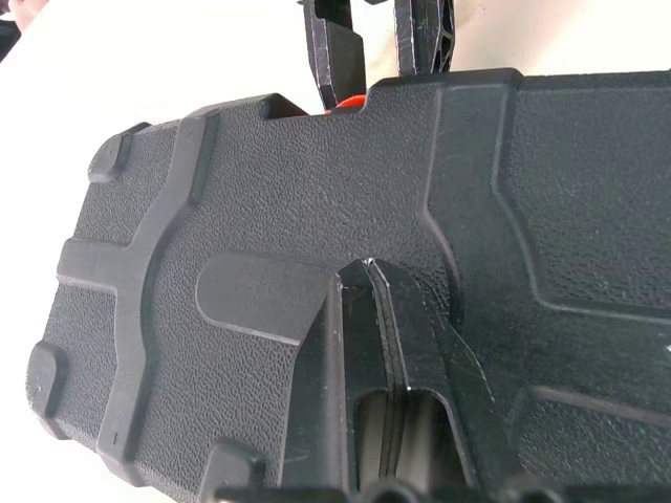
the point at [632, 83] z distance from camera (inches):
3.6
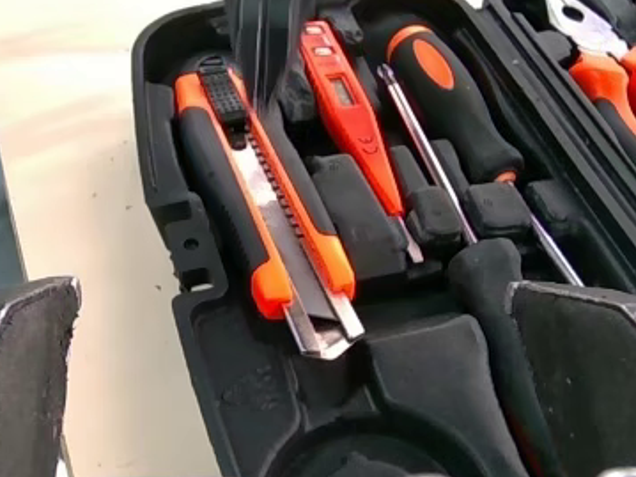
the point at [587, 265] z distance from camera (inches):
9.1
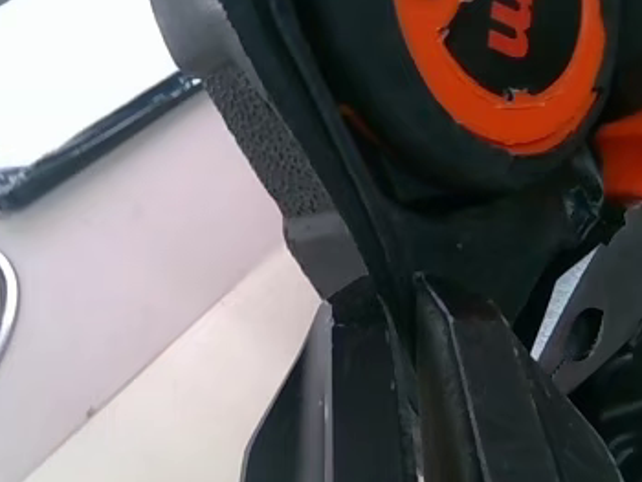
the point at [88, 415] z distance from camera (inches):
9.6
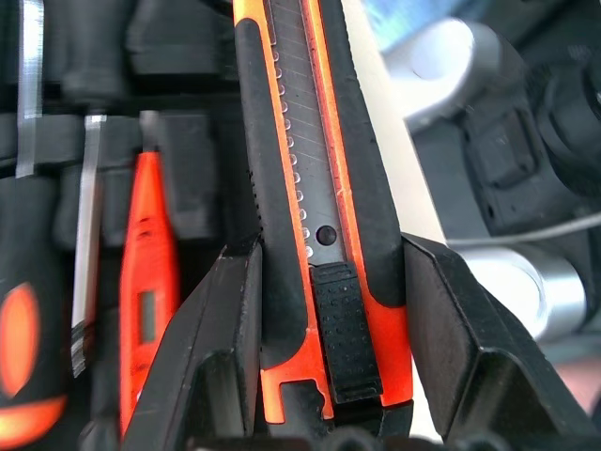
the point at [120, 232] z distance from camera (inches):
5.2
